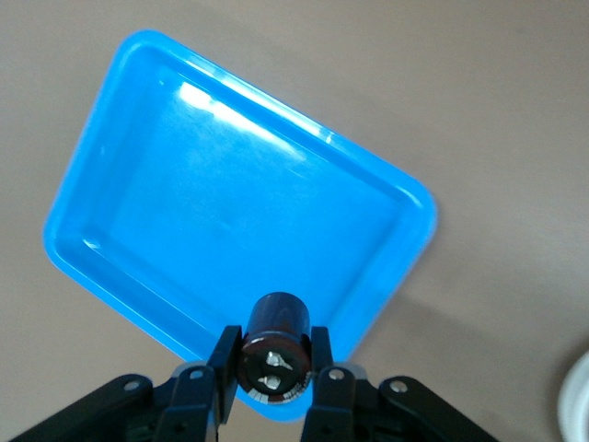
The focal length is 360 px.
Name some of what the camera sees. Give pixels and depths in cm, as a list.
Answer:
- capacitor (273,344): 13.4 cm

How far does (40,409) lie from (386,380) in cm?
50.8

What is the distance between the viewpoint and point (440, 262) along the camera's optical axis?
1.066ft

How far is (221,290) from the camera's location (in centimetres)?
37.1

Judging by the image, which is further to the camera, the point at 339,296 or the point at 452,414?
the point at 339,296

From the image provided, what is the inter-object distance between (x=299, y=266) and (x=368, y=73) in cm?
19.0

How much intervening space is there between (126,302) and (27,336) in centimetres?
17.4

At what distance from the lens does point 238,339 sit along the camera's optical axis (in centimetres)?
15.5

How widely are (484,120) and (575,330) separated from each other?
0.199 m

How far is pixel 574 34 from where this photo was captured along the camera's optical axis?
284mm

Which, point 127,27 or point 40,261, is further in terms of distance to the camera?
point 40,261

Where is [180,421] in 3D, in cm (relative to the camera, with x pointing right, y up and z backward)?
(-2.9, -4.9, -8.8)

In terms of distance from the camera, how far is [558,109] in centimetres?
29.2

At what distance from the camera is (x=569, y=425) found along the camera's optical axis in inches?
11.98

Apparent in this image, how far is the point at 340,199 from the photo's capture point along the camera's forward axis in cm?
33.5

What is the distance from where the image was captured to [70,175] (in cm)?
36.3

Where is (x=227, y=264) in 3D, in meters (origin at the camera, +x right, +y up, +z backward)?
(-0.071, -0.041, -0.366)
